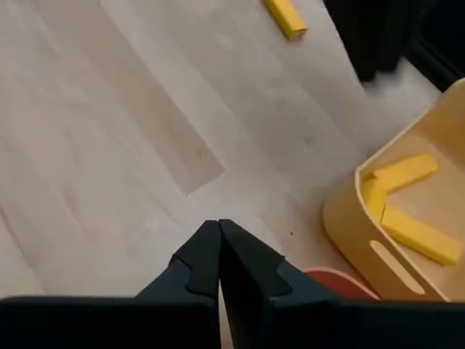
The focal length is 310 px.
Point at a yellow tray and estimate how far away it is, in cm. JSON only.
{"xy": [449, 200], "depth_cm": 31.8}
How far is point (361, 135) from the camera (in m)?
0.339
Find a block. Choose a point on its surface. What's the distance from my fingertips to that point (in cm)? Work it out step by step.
Where the fingertips would meet: pixel (220, 230), depth ≈ 10.9 cm
Block: pixel (408, 231), depth ≈ 28.5 cm
Forward = object depth − fingertip depth = 28.5 − 10.9 = 17.6 cm
Right of the fingertips ≈ 19.0 cm
Down from the fingertips ≈ 3.1 cm
Total distance = √(forward² + right² + down²) = √(17.6² + 19.0² + 3.1²) = 26.1 cm
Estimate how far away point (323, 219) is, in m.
0.294
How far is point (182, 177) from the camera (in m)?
0.292
